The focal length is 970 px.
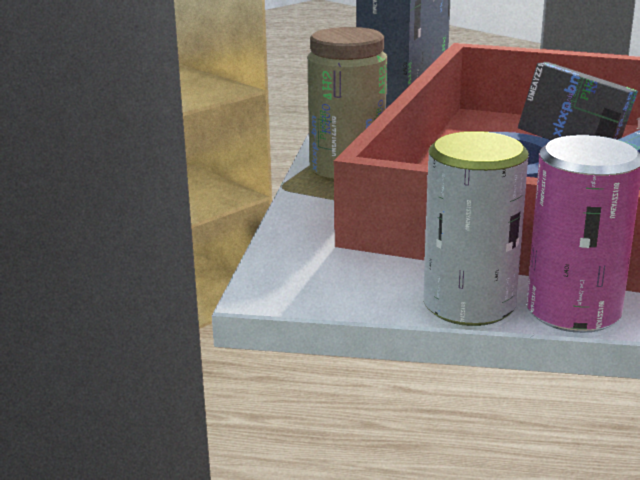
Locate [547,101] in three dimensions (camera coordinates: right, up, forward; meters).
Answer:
(0.220, 0.134, 0.932)

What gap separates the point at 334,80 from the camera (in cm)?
86.9

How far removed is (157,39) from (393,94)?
0.310 metres

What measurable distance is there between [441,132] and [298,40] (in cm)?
329.0

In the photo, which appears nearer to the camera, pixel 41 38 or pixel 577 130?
pixel 41 38

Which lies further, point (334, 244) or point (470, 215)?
point (334, 244)

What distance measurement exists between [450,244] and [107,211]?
0.504 meters

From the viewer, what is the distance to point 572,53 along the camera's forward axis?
3.427 ft

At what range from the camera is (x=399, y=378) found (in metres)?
1.814

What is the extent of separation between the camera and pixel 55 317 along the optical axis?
3.024ft

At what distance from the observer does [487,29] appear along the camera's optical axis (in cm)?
431.1

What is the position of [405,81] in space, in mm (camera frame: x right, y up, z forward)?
(93, 172, 1047)

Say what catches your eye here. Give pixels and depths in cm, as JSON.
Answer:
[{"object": "jar", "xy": [343, 91], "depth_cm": 87.1}]

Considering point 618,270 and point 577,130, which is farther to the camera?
point 577,130

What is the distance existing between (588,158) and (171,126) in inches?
28.57

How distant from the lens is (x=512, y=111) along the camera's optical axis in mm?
1088

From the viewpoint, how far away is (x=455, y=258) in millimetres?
649

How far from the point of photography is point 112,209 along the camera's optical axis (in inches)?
41.46
